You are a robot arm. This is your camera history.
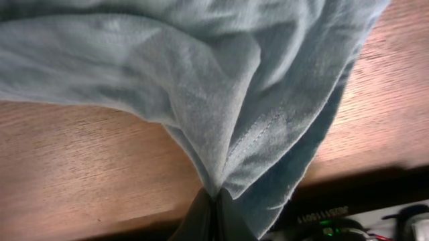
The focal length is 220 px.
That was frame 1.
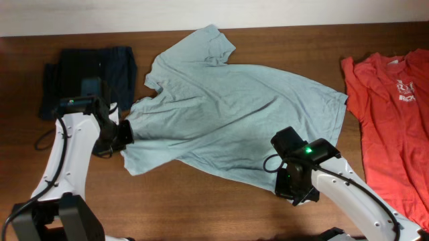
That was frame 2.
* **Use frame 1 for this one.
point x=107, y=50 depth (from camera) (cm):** 11.9
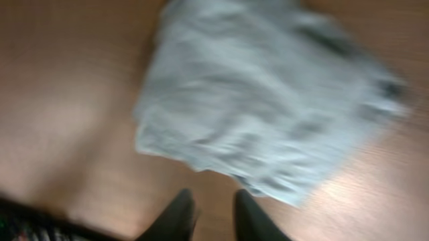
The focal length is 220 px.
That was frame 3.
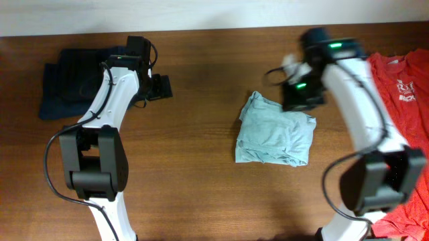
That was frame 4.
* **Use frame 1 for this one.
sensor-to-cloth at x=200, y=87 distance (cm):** 13.0
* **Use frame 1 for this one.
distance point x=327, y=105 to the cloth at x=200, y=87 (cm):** 8.9
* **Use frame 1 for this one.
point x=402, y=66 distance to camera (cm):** 14.2
